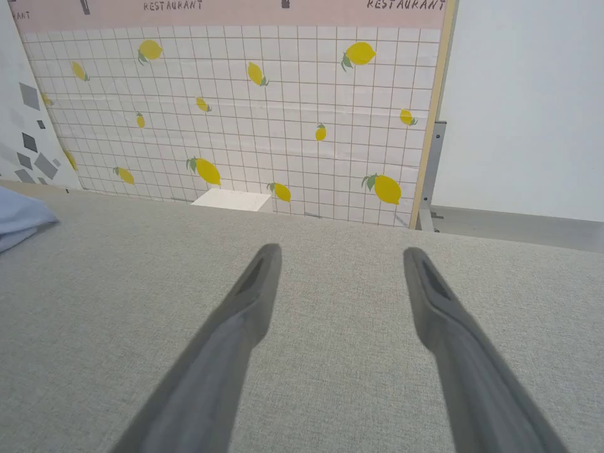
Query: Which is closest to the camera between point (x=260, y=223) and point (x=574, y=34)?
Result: point (x=260, y=223)
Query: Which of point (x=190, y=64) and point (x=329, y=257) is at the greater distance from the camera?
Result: point (x=190, y=64)
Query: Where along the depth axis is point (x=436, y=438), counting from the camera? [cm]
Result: 18.9 cm
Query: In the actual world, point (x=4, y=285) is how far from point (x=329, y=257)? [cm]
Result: 34.9 cm
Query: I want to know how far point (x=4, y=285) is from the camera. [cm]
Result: 34.3 cm
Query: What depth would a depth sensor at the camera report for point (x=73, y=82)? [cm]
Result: 100.8 cm
